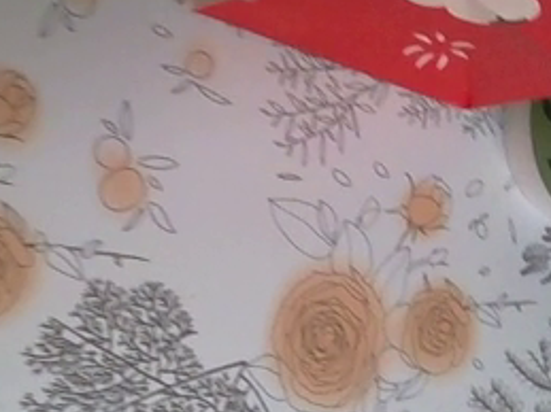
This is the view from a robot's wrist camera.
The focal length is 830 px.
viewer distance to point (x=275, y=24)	0.236 m
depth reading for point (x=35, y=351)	0.206 m
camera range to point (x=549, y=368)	0.301 m
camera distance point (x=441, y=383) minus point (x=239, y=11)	0.045 m
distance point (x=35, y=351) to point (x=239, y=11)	0.106 m
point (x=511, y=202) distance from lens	0.296 m
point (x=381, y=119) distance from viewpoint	0.267 m
